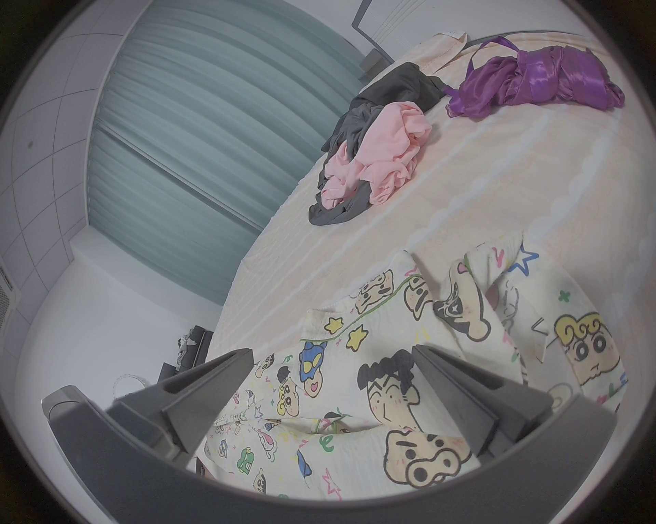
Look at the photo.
(1) For this image, determine the depth of the surface at (353, 311). No need to be exact.
Solution: 18 cm
(2) For this image, determine the depth of the surface at (210, 228). No need to be exact.
Solution: 160 cm
(3) For this image, determine the depth of the surface at (204, 214). No need to be exact.
Solution: 150 cm
(4) For this image, determine the depth of the surface at (292, 267). No need to be exact.
Solution: 40 cm
(5) For this image, determine the depth of the surface at (450, 119). No need to be exact.
Solution: 21 cm
